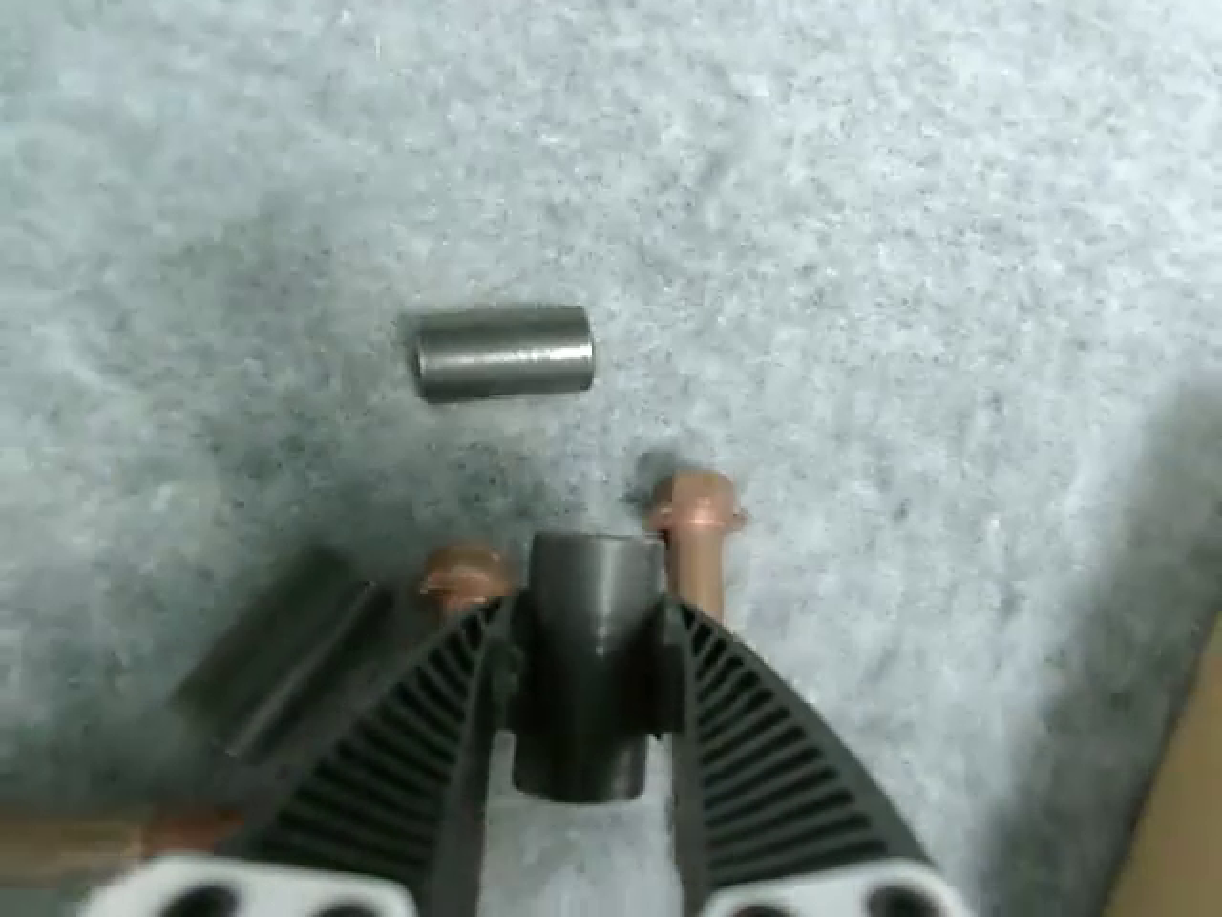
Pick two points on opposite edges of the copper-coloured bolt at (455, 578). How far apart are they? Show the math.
Real size ≈ 1.5 cm
Opposite edges: (420, 592), (504, 560)
Size in the image = √((504 - 420)² + (592 - 560)²) = 90 px
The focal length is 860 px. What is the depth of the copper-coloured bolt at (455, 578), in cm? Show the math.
Depth = focal length · real size / size in the image = 860 · 1.5 / 90 = 14.3 cm
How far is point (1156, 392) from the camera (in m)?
0.21
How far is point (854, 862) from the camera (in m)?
0.08
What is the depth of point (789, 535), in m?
0.18
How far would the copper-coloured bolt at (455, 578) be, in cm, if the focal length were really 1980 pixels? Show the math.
Depth = focal length · real size / size in the image = 1980 · 1.5 / 90 = 33.0 cm
